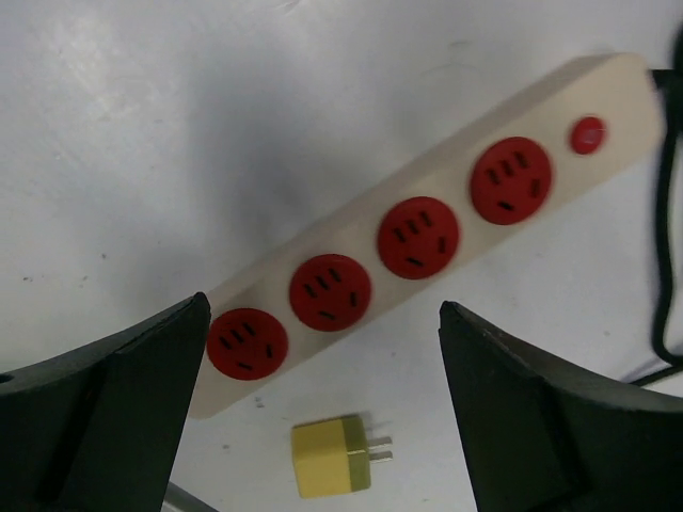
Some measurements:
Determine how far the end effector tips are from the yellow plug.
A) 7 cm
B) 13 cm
B
